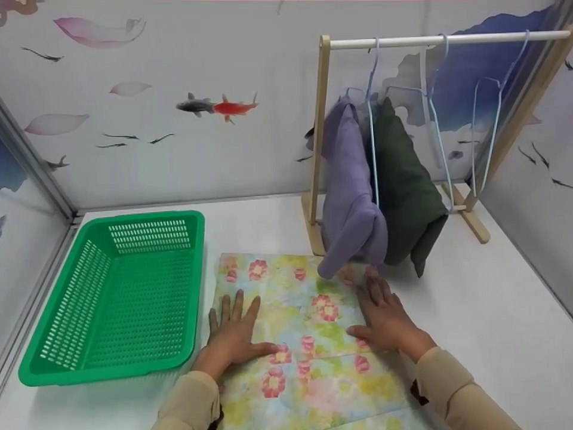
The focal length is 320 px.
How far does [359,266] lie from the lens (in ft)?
2.362

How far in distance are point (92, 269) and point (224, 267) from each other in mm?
277

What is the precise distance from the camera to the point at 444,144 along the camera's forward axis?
0.900 meters

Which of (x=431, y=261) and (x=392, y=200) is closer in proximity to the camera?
(x=392, y=200)

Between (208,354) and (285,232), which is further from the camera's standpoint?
(285,232)

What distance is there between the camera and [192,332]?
0.535 metres

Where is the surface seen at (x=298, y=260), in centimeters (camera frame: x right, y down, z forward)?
(2.7, 10.6, 74.1)

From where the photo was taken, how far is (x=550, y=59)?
0.565 m

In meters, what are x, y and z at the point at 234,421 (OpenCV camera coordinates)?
(-0.087, 0.343, 0.528)

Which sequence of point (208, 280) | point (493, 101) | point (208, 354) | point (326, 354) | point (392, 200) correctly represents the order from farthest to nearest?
point (493, 101), point (208, 280), point (392, 200), point (326, 354), point (208, 354)

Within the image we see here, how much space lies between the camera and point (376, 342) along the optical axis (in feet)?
1.888

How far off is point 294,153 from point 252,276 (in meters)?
0.351

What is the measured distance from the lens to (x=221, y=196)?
950mm

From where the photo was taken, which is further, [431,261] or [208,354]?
[431,261]

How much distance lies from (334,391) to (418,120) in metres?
0.682

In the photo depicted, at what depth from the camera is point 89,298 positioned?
25.86 inches

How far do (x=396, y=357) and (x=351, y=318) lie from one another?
0.108m

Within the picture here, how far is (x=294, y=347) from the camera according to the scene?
2.001 feet

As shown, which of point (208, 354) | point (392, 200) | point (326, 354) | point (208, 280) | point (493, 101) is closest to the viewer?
point (208, 354)

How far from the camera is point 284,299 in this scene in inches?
26.88

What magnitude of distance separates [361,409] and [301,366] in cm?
12.1

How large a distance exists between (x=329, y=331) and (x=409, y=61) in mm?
626

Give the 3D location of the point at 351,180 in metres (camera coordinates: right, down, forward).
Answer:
(0.125, -0.066, 0.604)
